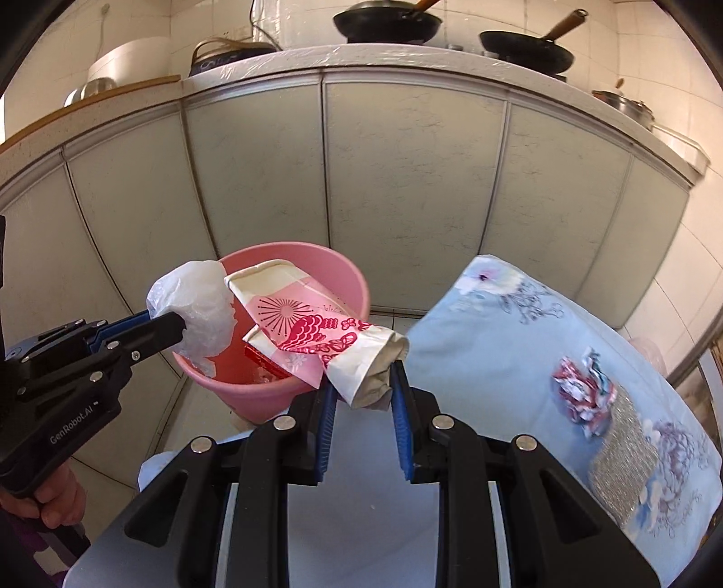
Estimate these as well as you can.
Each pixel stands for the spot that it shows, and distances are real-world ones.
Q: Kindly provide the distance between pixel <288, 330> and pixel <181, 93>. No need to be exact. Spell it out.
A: seventy-four centimetres
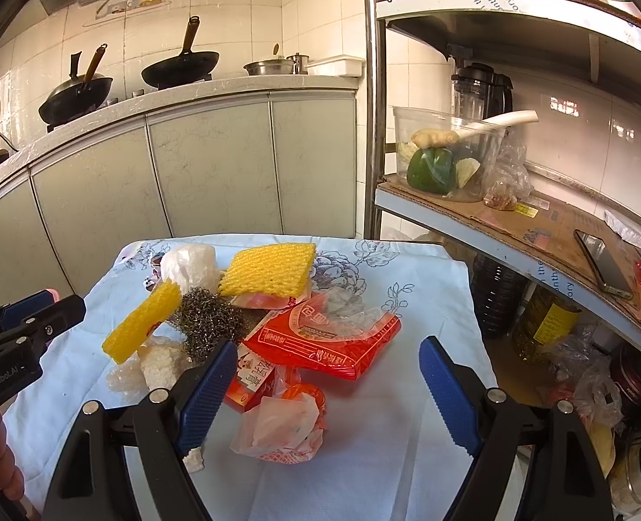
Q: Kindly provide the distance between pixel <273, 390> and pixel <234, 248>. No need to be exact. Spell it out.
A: twenty-four centimetres
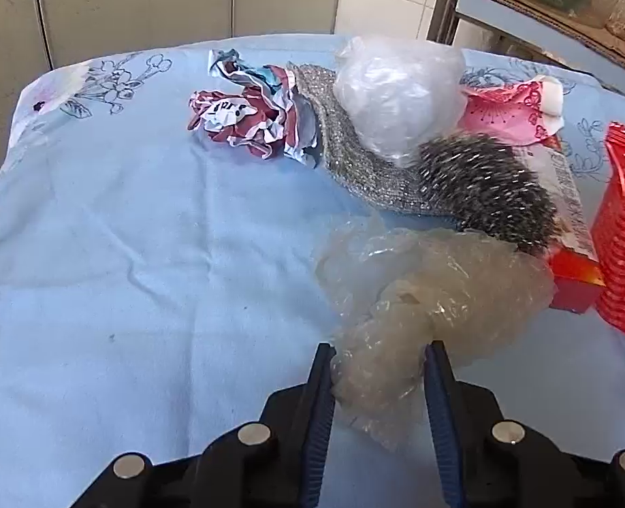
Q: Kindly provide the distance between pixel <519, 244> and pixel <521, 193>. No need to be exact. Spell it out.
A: two centimetres
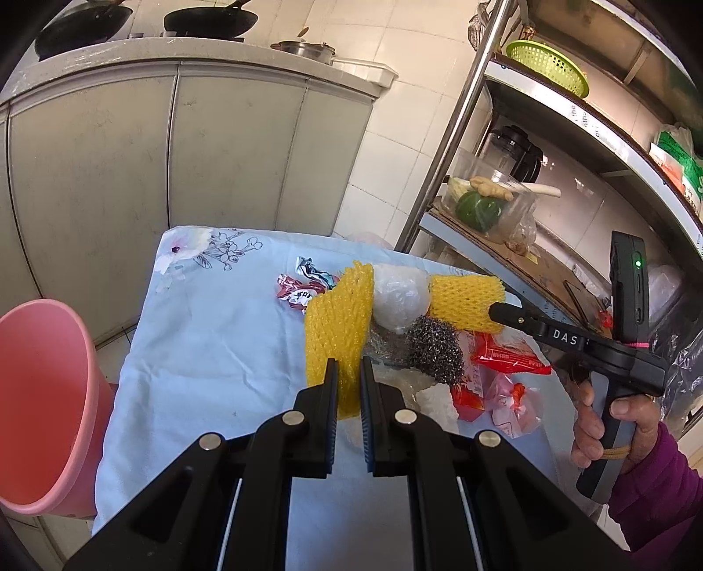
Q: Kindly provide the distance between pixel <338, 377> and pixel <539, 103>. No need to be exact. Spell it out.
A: sixty-one centimetres
